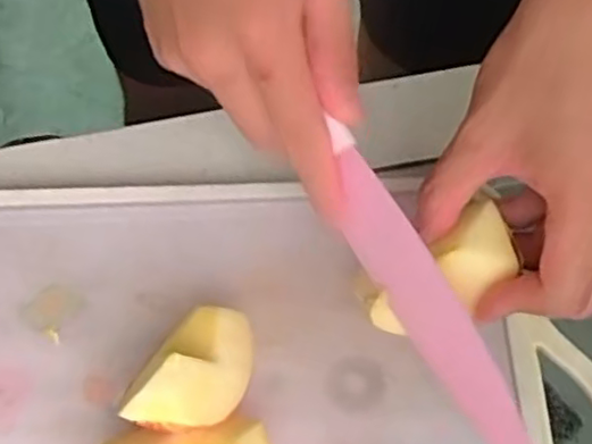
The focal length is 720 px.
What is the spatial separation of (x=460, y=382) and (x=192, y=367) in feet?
0.379

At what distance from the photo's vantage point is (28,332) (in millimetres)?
350

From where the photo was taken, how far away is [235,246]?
37.1cm

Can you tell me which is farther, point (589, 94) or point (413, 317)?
point (413, 317)

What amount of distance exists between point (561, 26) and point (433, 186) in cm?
8.0

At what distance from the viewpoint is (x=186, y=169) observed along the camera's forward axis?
408 mm

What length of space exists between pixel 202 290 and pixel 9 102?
4.124ft

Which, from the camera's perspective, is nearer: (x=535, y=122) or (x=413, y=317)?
(x=535, y=122)

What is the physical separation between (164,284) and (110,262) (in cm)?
3.0

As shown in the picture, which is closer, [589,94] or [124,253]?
[589,94]

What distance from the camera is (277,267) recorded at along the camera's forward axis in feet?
1.204

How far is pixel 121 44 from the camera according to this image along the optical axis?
67.4cm

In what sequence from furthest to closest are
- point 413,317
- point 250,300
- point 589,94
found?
point 250,300, point 413,317, point 589,94

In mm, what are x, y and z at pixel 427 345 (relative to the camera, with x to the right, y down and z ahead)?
(59, 56, 319)

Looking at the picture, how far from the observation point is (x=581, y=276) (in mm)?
287

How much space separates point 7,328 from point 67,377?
4.1cm

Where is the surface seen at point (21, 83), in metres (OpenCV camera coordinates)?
(-0.553, -0.274, 1.489)

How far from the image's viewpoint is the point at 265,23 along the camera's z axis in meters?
0.283

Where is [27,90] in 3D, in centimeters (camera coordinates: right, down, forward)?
(-53.6, -25.9, 148.0)

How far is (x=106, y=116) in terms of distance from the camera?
1.442 metres

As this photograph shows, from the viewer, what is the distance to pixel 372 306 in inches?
13.11

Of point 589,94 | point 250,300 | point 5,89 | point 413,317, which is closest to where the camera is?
point 589,94

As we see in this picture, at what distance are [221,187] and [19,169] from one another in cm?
11.9
